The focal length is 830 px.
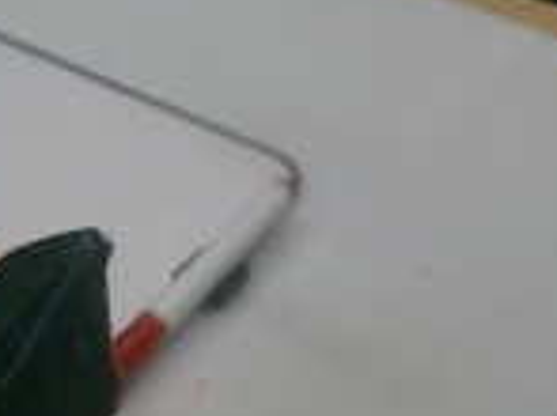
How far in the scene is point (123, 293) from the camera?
250mm

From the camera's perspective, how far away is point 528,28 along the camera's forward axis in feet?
1.467

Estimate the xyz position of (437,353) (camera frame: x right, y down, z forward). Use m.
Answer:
(0.048, 0.044, 0.246)

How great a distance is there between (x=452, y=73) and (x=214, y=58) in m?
0.113

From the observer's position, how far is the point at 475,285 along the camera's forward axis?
27.2 cm

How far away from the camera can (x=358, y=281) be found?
0.268 m

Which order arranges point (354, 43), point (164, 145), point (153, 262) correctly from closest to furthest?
point (153, 262) < point (164, 145) < point (354, 43)

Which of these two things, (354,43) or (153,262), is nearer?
(153,262)

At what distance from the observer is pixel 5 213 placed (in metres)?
0.274

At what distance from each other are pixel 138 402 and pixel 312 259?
0.082 meters

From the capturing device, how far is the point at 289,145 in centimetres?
32.9

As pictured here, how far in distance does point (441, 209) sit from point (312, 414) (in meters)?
0.112

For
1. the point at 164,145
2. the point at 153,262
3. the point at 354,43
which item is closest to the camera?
the point at 153,262

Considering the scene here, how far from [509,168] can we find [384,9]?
148 millimetres

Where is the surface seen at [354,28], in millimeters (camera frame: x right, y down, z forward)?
(39, -91, 423)

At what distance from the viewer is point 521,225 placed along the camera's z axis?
0.302 m

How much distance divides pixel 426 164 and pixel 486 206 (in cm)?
3.2

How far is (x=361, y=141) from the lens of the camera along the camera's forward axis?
33.6 cm

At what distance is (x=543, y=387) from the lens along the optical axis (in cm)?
23.9

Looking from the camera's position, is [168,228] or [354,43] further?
[354,43]

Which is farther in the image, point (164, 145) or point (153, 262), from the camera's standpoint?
point (164, 145)

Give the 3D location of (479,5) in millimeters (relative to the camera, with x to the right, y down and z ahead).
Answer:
(125, -125, 511)

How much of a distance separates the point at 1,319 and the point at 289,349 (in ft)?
0.558
